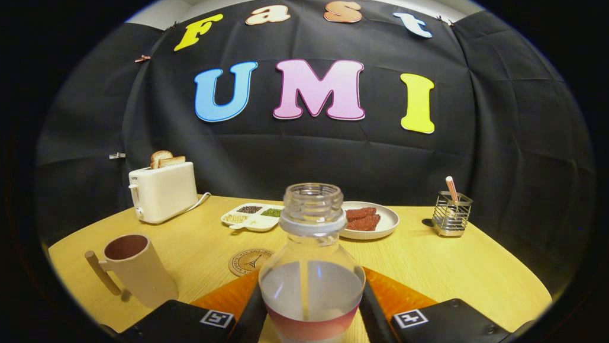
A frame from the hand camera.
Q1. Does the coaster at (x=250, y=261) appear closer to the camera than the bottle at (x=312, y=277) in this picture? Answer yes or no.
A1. No.

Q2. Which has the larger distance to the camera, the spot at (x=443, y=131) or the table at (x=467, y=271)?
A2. The spot at (x=443, y=131).

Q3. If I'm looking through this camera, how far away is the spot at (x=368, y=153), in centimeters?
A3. 67.6 centimeters.

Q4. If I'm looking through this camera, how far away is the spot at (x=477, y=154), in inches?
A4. 23.7 inches.

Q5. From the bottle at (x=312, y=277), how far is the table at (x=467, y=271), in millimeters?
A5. 304 millimeters.

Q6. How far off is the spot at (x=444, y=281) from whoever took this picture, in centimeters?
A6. 18.2 centimeters.

